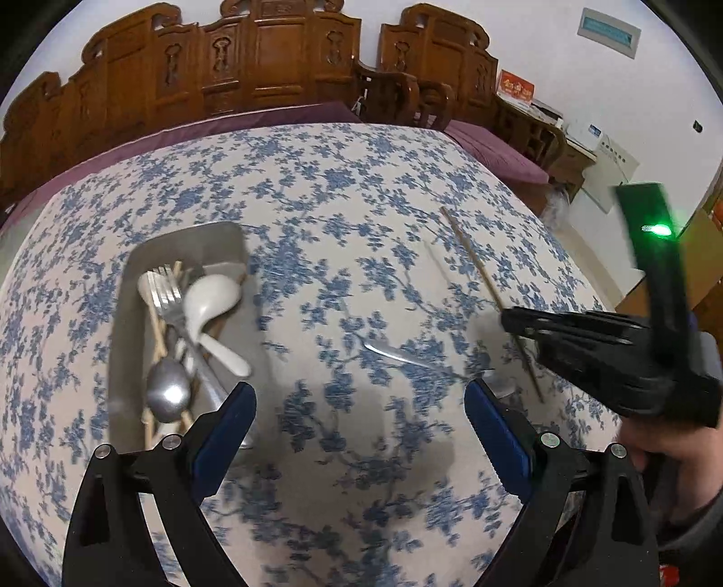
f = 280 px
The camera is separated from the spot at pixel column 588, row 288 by 35 centimeters.
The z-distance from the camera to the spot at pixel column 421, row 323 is 26 centimeters.
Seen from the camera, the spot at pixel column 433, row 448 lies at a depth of 20 centimeters.
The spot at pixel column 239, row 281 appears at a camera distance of 25 centimeters.
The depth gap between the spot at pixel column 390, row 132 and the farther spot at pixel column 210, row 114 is 27 centimeters.
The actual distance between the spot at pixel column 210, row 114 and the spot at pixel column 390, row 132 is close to 85 centimeters.
